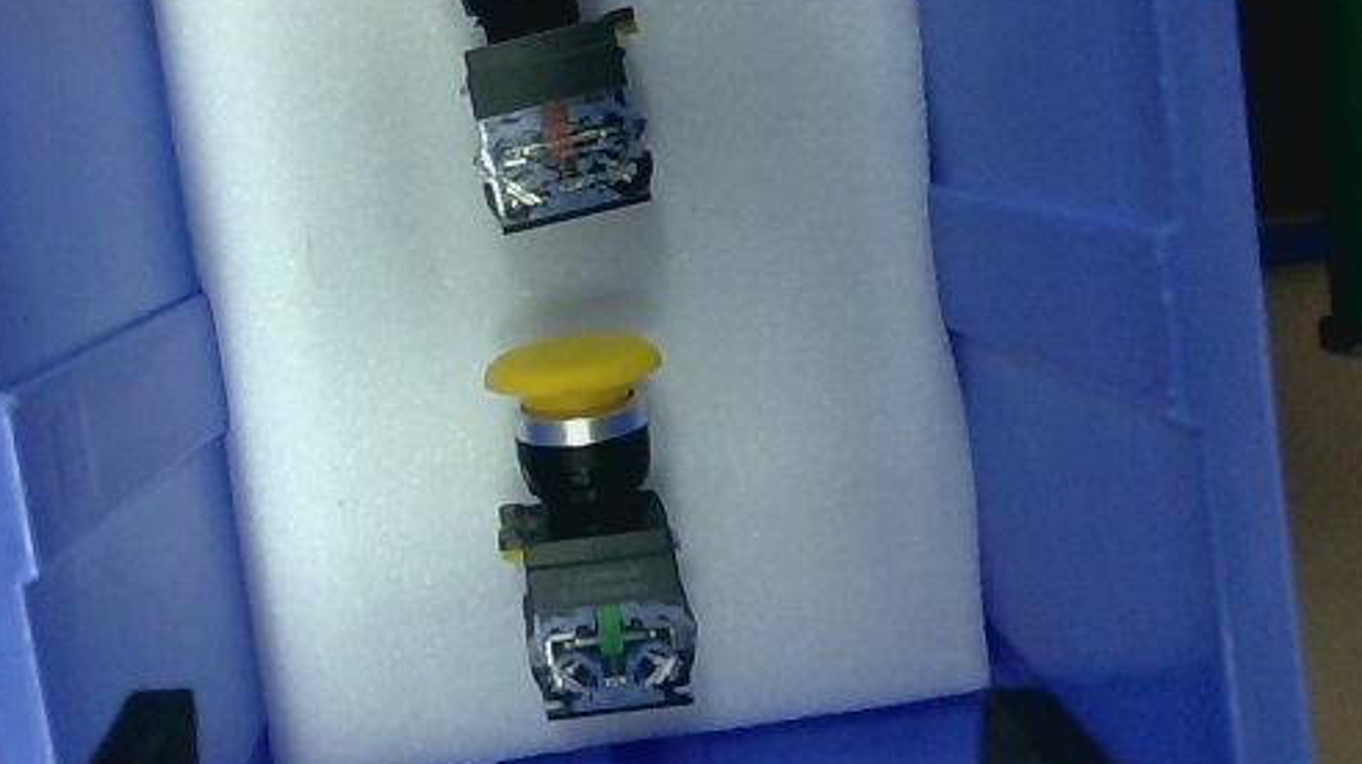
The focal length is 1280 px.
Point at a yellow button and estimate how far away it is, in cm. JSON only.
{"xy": [582, 375], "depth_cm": 27.2}
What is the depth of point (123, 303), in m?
0.257
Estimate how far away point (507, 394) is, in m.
0.273
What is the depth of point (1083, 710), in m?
0.250
